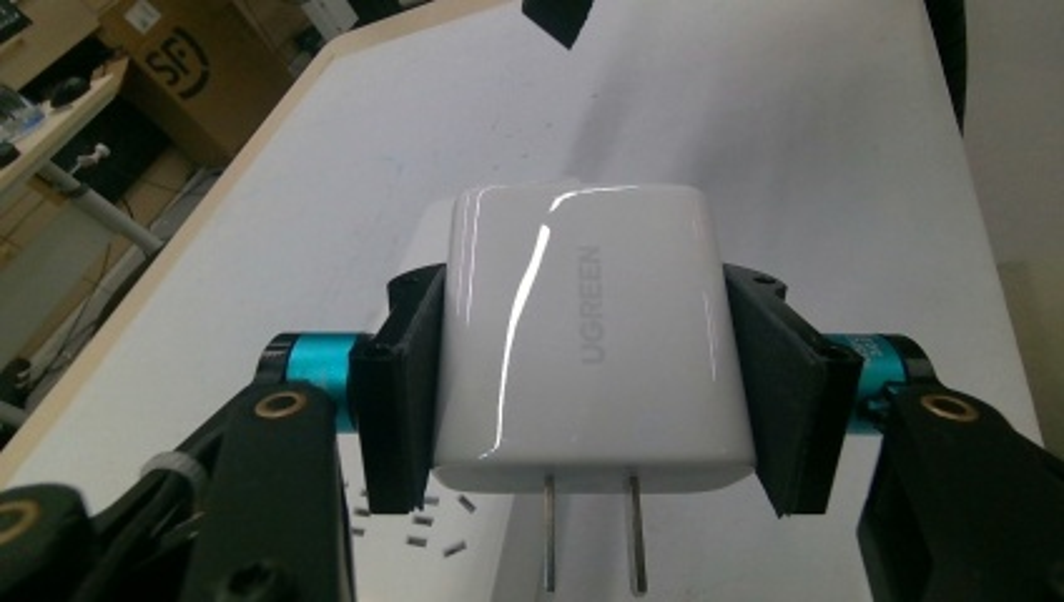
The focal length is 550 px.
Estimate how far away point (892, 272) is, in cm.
19.3
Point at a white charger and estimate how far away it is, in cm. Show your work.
Location: (593, 402)
Edge pixels: (442, 342), (736, 349)
Size in the image = sqrt((736 - 442)^2 + (349 - 342)^2) = 294 px
Real size: about 4.2 cm
Depth = focal length * real size / size in the image = 550 * 4.2 / 294 = 7.9 cm
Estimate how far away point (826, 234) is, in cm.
21.3
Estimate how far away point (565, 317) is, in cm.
7.7
